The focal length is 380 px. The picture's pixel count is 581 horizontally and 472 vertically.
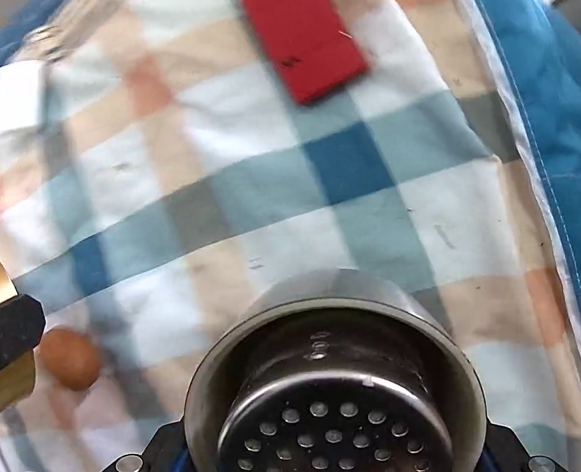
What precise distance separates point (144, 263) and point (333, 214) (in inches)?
3.69

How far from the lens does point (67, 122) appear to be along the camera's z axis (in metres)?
0.187

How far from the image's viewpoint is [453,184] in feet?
0.453

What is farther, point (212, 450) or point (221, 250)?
point (221, 250)

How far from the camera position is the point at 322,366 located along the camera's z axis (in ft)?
0.221

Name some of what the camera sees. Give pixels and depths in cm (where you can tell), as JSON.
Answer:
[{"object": "red flat box", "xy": [304, 28], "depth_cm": 14.5}, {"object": "white cylinder", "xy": [19, 94]}, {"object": "steel perforated strainer cup", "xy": [335, 425], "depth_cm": 6.6}]

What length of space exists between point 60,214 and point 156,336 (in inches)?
3.59

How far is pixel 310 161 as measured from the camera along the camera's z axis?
15.6cm

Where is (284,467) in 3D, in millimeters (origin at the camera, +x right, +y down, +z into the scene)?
(-2, 48, 69)

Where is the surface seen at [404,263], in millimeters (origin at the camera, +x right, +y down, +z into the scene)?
(46, 10, 148)

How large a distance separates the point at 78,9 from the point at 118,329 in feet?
0.627

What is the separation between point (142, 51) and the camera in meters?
0.169

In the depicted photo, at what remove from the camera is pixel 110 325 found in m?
0.182

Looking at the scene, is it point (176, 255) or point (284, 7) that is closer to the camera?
point (284, 7)

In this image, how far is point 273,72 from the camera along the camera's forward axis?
0.157 meters

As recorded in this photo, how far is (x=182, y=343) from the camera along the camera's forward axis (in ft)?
0.565

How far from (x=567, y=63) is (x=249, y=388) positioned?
0.547ft
